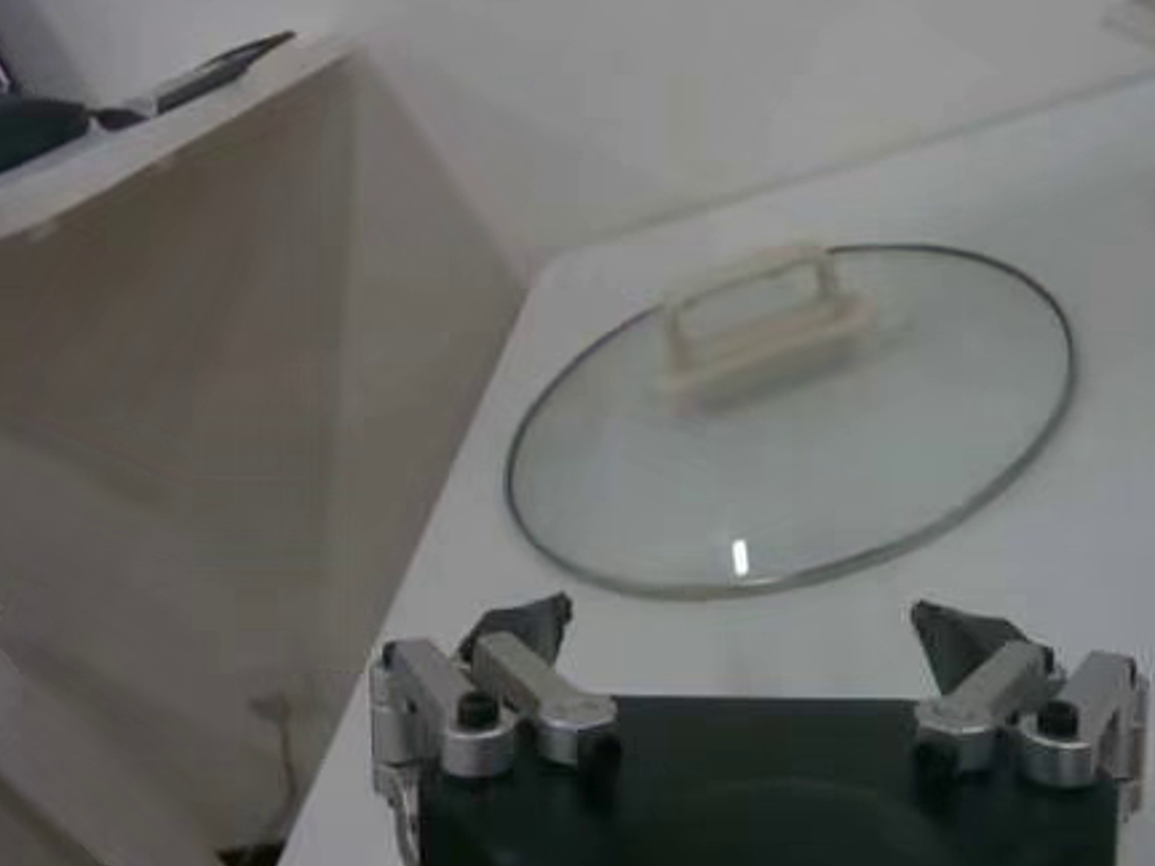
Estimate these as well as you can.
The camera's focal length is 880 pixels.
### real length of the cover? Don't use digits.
eleven inches

